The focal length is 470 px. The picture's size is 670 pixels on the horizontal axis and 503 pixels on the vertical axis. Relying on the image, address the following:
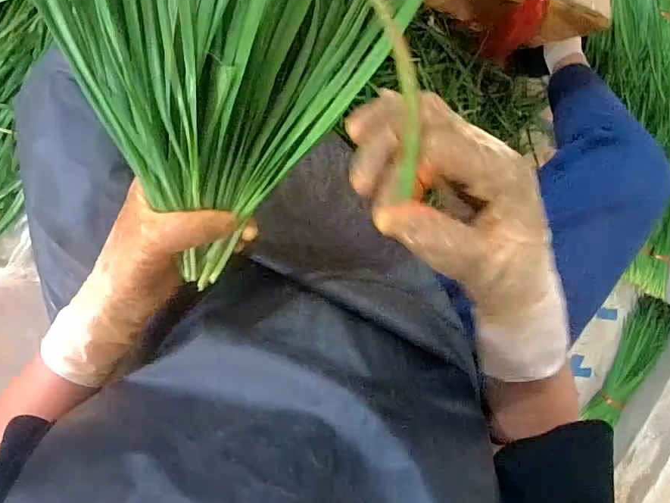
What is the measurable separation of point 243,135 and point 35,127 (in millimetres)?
220

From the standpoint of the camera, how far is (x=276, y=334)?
0.360 meters

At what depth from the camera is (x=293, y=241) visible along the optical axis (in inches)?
16.14

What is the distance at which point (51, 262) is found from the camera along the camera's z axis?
0.373 metres

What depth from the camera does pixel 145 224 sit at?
276 millimetres

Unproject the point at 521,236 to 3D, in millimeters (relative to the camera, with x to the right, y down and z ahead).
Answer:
(87, -4, 203)

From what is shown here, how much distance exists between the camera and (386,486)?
23.2 cm

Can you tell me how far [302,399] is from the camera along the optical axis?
28.6 centimetres

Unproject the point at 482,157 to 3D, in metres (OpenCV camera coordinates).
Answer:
(0.068, -0.039, 0.199)

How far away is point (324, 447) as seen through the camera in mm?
254

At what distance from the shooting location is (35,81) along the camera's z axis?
0.331 metres

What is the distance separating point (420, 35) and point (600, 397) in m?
0.931

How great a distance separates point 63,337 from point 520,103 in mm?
839

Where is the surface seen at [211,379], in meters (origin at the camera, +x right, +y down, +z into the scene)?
(-0.080, 0.089, 0.303)

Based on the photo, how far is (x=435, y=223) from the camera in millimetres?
191
